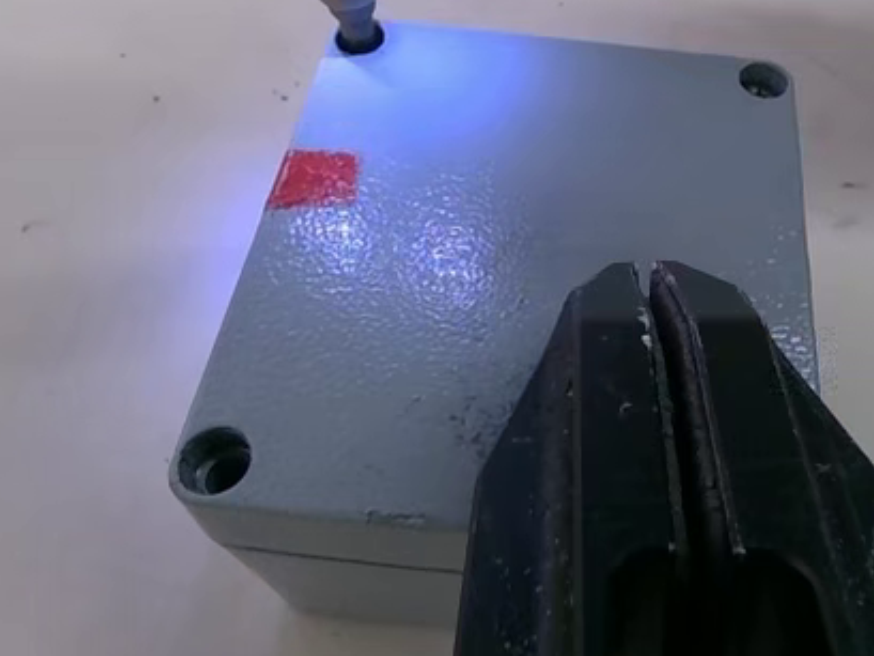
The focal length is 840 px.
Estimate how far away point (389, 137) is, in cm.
11.9
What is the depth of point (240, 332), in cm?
10.0
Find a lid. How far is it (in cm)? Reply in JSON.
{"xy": [522, 268], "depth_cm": 10.8}
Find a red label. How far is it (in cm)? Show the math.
Pixel: (317, 176)
Edge pixels: (276, 179), (357, 179)
Apparent size = 357 − 276 = 81 px
Actual size ≈ 1.1 cm
Depth = focal length × actual size / apparent size = 840 × 1.1 / 81 = 11.4 cm
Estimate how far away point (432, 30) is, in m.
0.132
